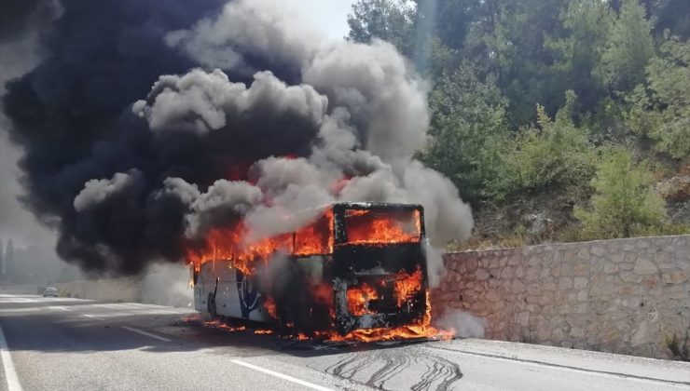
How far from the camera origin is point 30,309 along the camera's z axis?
89.6 feet

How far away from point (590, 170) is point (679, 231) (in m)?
7.95

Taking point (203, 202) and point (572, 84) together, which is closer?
point (203, 202)

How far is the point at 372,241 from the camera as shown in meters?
10.7

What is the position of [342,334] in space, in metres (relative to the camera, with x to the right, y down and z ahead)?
(-0.04, 2.42, 10.09)

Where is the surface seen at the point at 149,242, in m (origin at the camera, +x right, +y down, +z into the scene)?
(-5.69, 1.37, 16.94)

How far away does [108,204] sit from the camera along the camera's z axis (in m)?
16.6

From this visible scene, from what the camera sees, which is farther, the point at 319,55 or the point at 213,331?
the point at 319,55

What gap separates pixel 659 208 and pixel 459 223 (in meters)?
4.87

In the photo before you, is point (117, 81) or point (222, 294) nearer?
point (222, 294)

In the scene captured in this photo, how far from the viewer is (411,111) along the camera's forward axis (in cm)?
2130

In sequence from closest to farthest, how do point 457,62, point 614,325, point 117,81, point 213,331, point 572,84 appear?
1. point 614,325
2. point 213,331
3. point 117,81
4. point 572,84
5. point 457,62

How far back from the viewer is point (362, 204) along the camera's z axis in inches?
432

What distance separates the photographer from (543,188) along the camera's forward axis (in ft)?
61.6

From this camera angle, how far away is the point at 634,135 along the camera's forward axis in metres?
20.6

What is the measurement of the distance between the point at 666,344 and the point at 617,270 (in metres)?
1.33

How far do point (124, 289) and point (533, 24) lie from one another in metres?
31.8

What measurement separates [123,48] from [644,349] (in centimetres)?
1966

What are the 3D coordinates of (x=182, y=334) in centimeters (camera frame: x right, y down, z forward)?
(-376, 322, 1343)

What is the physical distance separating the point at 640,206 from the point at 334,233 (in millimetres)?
6763

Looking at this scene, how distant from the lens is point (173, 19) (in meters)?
22.8

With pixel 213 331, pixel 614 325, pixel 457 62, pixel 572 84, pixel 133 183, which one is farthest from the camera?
pixel 457 62

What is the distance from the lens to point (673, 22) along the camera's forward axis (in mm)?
28172
